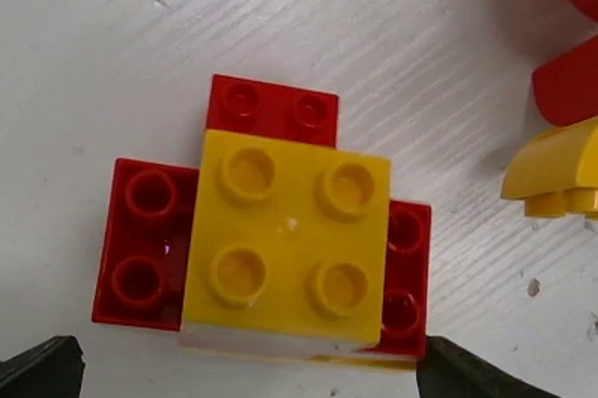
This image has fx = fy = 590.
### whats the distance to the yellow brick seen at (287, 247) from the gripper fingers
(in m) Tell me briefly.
The yellow brick seen at (287, 247) is located 0.061 m from the end effector's fingertips.

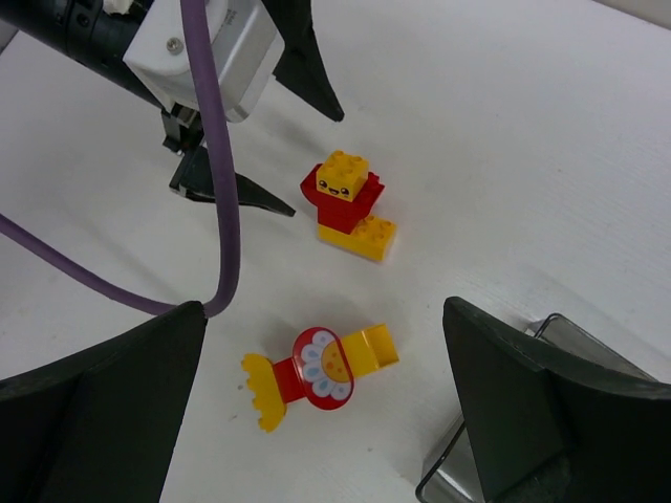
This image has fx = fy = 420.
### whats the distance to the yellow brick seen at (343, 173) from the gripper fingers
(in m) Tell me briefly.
The yellow brick seen at (343, 173) is located 0.185 m from the end effector's fingertips.

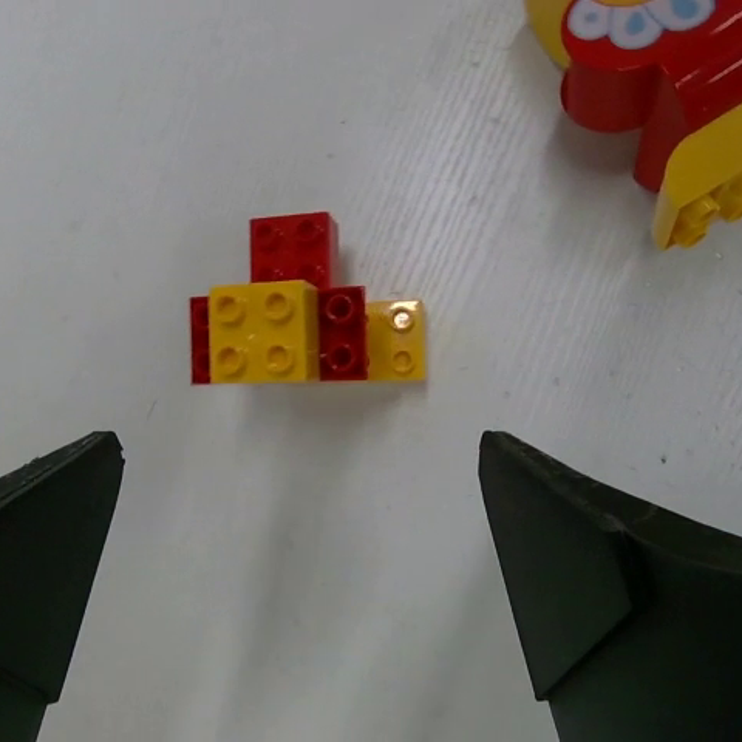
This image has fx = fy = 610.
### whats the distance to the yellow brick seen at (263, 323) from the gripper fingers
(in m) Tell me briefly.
The yellow brick seen at (263, 323) is located 0.051 m from the end effector's fingertips.

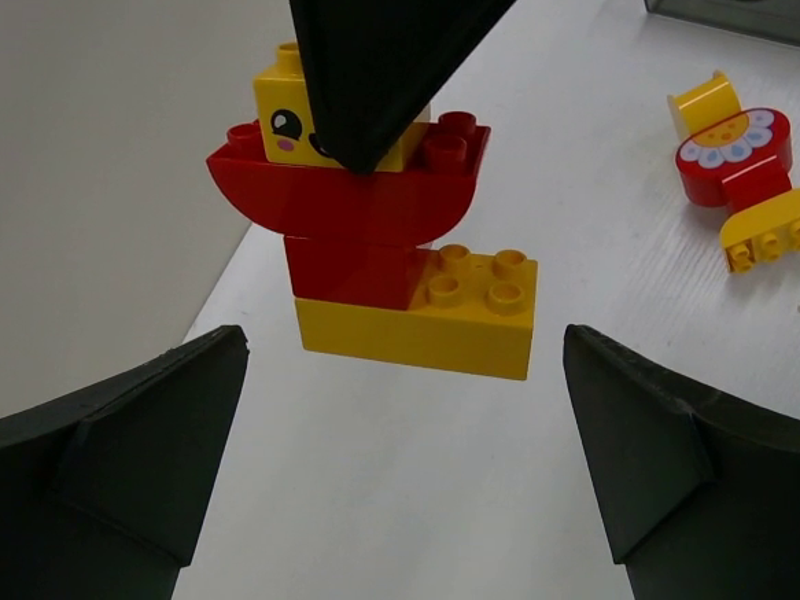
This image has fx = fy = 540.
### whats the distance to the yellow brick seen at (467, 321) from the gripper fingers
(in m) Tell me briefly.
The yellow brick seen at (467, 321) is located 0.022 m from the end effector's fingertips.

